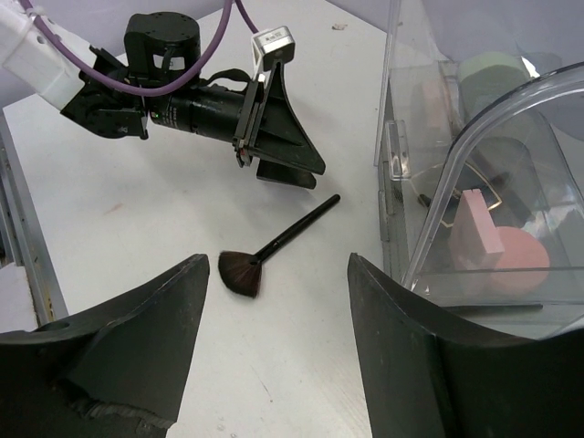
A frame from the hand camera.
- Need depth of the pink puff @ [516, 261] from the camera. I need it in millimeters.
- 287 millimeters.
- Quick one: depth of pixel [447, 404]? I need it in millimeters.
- 61 millimeters.
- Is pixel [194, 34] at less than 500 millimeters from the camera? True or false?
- True.
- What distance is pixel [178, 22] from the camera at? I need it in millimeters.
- 349 millimeters.
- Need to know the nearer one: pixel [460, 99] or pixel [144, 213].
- Pixel [460, 99].
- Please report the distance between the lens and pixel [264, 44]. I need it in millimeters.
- 397 millimeters.
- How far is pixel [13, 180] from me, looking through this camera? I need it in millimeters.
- 589 millimeters.
